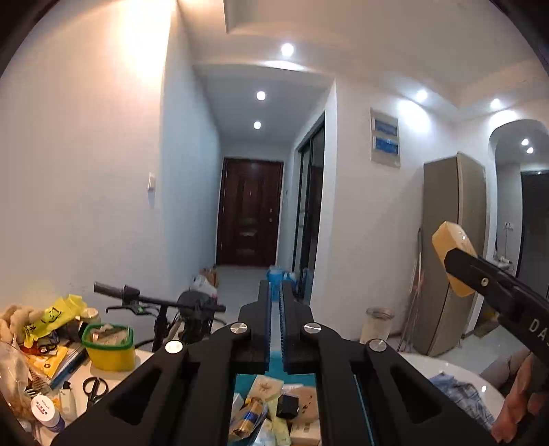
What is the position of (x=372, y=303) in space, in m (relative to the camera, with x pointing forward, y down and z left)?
(1.643, 0.632, -0.862)

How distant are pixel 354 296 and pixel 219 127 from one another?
3104mm

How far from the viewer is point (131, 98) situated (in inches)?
27.35

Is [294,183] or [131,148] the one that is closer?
[131,148]

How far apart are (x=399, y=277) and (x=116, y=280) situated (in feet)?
6.87

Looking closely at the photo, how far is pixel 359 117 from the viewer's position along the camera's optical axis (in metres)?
1.49

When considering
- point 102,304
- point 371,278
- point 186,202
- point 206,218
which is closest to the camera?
point 102,304

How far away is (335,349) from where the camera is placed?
0.06m

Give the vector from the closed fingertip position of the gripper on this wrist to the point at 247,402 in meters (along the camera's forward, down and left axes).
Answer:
(0.175, 0.294, 0.051)

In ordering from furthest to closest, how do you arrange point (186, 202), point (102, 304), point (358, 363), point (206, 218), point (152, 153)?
point (206, 218) > point (186, 202) > point (152, 153) > point (102, 304) > point (358, 363)

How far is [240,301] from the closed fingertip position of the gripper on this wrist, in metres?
2.64

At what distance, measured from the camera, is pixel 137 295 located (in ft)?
1.72

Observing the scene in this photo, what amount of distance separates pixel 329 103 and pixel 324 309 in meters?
1.79

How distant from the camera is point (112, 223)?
2.527ft

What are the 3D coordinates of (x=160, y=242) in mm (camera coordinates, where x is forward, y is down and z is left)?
(1371, 78, 827)

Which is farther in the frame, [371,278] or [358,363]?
[371,278]

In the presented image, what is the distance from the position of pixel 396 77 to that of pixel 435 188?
3.518 feet

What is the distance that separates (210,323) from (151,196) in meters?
0.91

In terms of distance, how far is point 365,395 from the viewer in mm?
52

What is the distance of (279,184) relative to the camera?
13.495 feet

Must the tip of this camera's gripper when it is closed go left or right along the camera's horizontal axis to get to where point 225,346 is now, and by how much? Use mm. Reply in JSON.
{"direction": "left", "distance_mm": 17}

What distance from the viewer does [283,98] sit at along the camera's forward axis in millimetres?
2022

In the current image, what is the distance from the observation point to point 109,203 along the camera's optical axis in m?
0.73

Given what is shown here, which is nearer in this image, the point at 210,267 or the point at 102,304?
the point at 102,304

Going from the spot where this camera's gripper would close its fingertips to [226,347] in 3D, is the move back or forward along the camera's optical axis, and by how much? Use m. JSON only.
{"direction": "back", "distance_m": 0.064}

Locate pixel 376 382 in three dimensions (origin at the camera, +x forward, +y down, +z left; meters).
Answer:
(0.049, 0.049, -0.033)

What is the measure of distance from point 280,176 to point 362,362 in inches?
165.38
